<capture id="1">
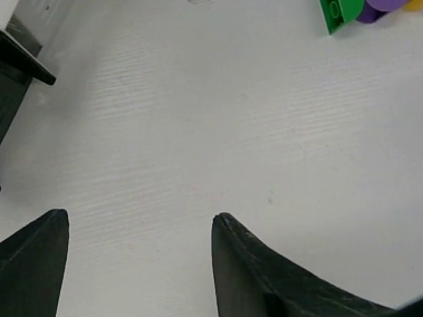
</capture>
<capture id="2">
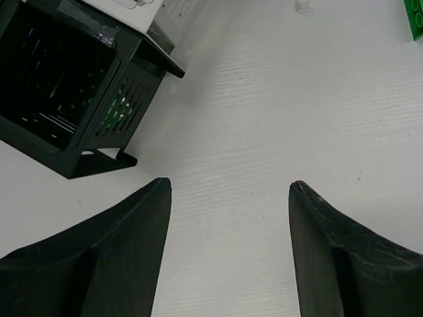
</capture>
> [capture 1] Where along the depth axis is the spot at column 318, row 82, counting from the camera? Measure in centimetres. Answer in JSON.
{"estimate_cm": 37.1}
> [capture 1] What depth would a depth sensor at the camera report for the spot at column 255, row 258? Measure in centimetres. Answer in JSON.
{"estimate_cm": 10.2}
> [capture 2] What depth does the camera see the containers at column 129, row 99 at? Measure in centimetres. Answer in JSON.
{"estimate_cm": 29.8}
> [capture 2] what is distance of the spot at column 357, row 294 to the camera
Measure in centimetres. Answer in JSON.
{"estimate_cm": 6.1}
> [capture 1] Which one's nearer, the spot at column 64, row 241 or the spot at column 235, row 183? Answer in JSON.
{"estimate": "spot at column 64, row 241"}
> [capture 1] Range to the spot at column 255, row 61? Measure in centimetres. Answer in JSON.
{"estimate_cm": 36.4}
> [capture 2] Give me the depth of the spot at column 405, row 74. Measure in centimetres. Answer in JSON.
{"estimate_cm": 32.8}
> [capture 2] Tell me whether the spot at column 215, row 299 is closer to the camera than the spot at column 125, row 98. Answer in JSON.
{"estimate": false}
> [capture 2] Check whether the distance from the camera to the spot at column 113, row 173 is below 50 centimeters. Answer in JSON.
{"estimate": true}
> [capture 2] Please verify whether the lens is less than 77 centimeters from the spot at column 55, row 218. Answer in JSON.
{"estimate": true}
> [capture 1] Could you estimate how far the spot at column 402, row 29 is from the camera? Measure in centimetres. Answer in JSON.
{"estimate_cm": 37.9}
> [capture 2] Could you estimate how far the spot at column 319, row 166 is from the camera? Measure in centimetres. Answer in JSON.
{"estimate_cm": 34.4}
